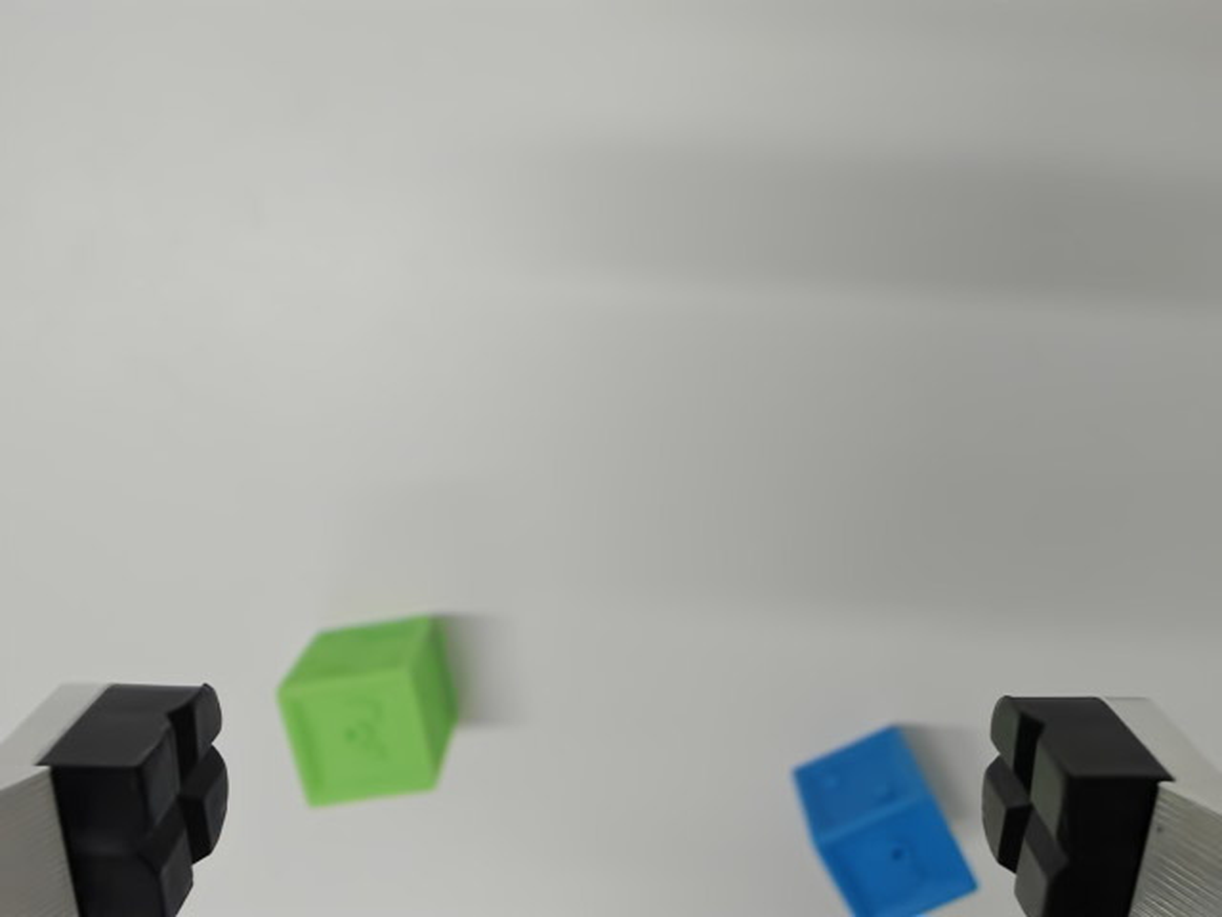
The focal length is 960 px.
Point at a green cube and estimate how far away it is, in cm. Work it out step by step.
Pixel: (365, 707)
Edges: (286, 725), (457, 697)
Span in the image = √((457 − 286)² + (725 − 697)²) = 173 px
Real span ≈ 7.6 cm
Distance = focal length × real span / span in the image = 960 × 7.6 / 173 = 42.2 cm
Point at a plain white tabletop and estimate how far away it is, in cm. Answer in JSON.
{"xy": [611, 344], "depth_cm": 40.0}
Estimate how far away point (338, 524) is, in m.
0.424
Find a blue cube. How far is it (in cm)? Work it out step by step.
Pixel: (883, 826)
Edges: (822, 859), (939, 804)
Span in the image = √((939 − 822)² + (859 − 804)²) = 129 px
Real span ≈ 5.4 cm
Distance = focal length × real span / span in the image = 960 × 5.4 / 129 = 40.2 cm
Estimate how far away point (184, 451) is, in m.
0.416
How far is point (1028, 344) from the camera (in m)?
0.397
